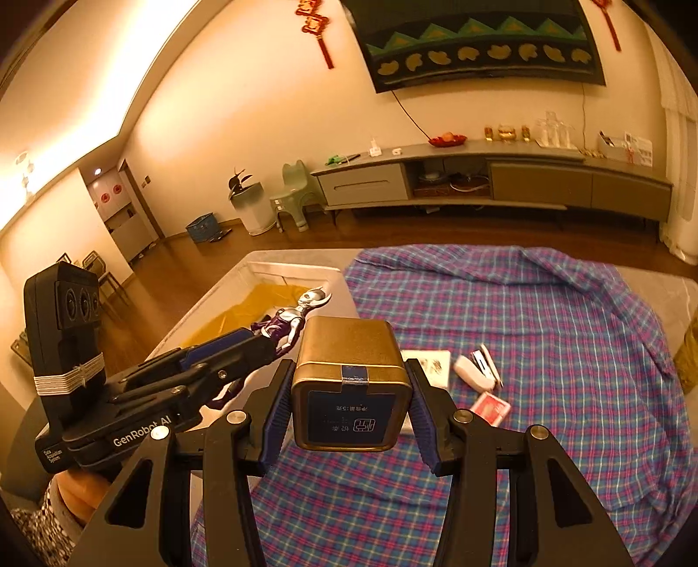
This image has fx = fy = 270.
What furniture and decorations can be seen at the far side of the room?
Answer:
There is a long low cabinet, a small green chair, a potted plant, red hanging ornaments and a dark patterned cloth on the wall.
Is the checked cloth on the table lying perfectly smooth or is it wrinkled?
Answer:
Wrinkled
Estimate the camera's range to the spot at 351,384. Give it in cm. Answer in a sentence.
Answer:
The camera is 9.4 cm from the spot at 351,384.
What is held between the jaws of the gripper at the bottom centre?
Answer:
A gold tin with a dark label
